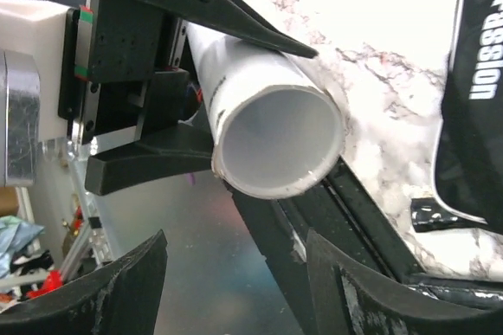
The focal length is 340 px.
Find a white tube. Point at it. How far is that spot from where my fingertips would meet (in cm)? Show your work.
Where the fingertips would meet: at (235, 239), depth ~ 14.9 cm
White tube: at (277, 127), depth ~ 18.6 cm
Forward = object depth - fingertip depth = 18.6 - 14.9 = 3.7 cm
Right of the fingertips ~ 2.1 cm
Down from the fingertips ~ -5.6 cm
Total distance = sqrt(forward**2 + right**2 + down**2) = sqrt(3.7**2 + 2.1**2 + (-5.6)**2) = 7.0 cm
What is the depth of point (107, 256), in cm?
75.1
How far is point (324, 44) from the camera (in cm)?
36.9
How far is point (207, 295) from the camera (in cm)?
50.9
